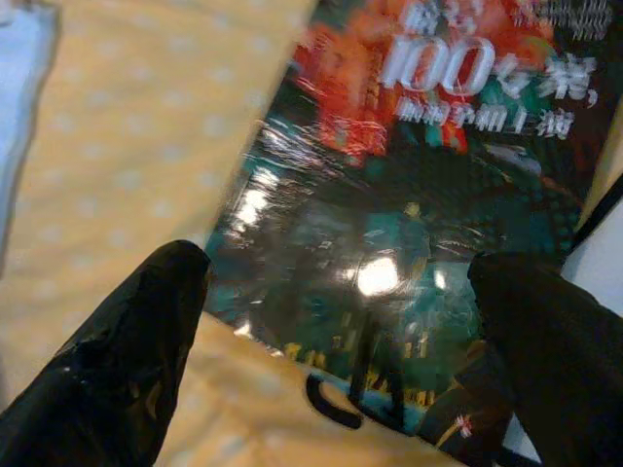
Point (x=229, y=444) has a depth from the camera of 155 mm.
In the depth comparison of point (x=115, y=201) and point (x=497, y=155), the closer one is point (x=497, y=155).
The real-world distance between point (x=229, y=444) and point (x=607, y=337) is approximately 139 mm.
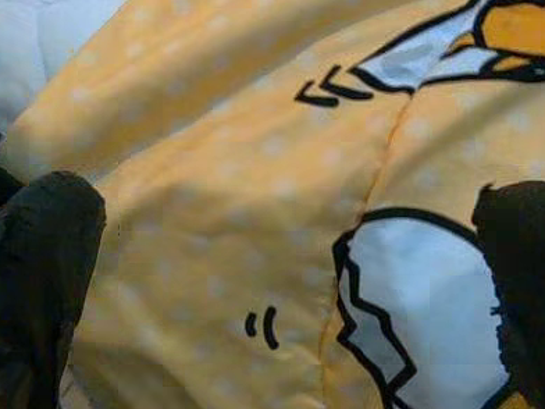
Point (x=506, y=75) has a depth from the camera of 270 mm.
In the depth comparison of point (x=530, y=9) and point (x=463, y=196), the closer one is point (x=463, y=196).
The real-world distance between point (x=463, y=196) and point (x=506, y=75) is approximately 64 mm.
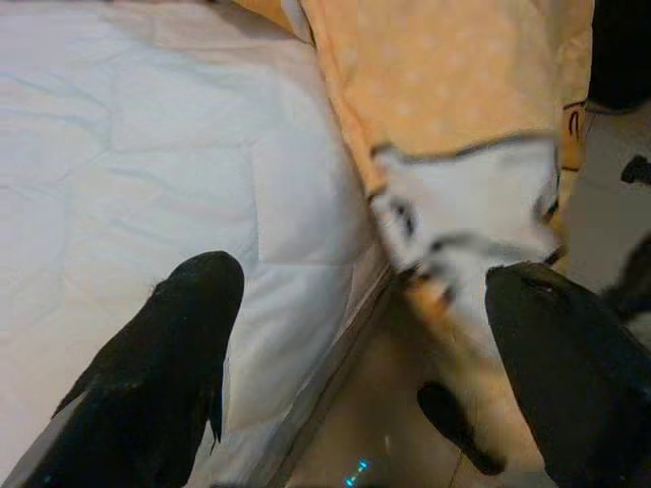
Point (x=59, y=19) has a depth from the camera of 334 mm.
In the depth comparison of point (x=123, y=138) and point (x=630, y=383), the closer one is point (x=630, y=383).
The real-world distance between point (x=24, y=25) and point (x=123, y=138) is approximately 148 mm.
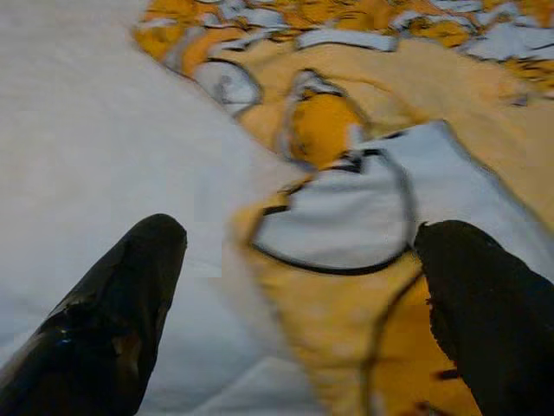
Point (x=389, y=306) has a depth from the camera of 237 mm.
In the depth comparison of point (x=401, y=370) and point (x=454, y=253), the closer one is point (x=454, y=253).
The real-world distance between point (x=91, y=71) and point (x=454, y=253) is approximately 574 mm.
